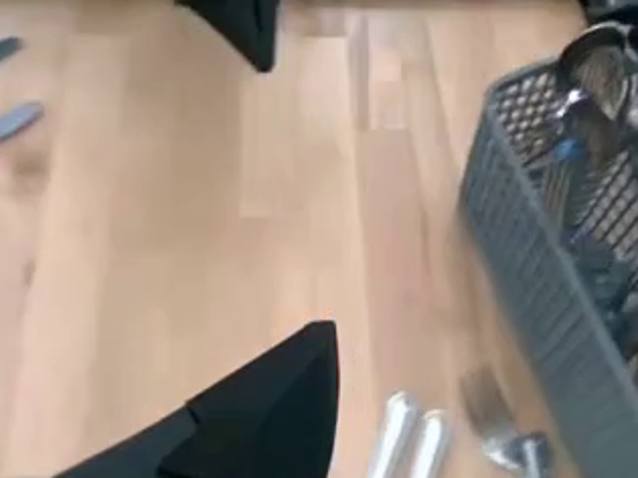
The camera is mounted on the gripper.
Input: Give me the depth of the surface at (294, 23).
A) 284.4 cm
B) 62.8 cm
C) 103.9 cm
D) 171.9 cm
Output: B)
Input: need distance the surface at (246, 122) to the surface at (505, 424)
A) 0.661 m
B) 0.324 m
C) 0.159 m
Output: B)
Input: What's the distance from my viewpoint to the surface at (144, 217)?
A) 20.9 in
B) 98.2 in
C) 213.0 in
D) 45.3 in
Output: A)
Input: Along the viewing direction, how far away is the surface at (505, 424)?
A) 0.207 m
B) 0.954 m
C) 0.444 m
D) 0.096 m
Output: C)
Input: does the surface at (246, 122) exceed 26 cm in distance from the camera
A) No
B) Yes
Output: B)
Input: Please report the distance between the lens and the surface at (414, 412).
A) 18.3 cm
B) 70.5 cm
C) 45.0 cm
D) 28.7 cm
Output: C)
